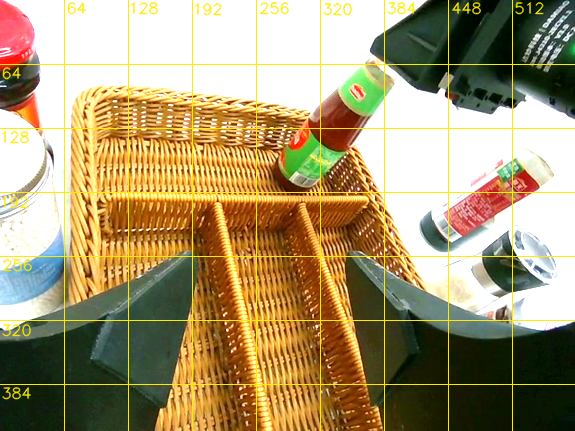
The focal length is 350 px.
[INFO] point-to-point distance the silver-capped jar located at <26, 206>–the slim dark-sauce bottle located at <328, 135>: 0.24 meters
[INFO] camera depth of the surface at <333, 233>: 0.40 meters
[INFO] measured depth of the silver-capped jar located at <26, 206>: 0.16 meters
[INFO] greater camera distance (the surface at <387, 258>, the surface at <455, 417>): the surface at <387, 258>
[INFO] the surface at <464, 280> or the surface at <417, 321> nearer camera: the surface at <417, 321>
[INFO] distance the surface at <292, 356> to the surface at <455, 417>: 0.26 meters
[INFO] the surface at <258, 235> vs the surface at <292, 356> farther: the surface at <258, 235>
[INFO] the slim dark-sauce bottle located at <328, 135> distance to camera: 0.32 meters
